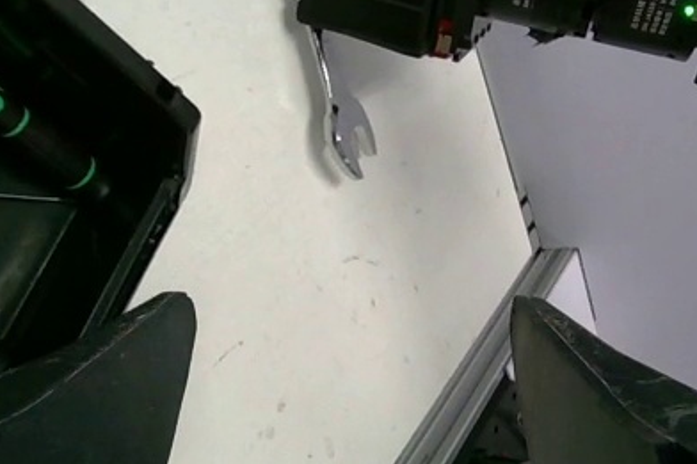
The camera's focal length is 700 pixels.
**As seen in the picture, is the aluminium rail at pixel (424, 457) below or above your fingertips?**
Below

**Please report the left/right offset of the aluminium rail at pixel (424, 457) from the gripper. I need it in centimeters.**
4.0 cm to the right

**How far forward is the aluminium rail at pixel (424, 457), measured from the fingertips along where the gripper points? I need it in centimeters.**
Approximately 10.9 cm

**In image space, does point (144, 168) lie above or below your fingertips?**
Above

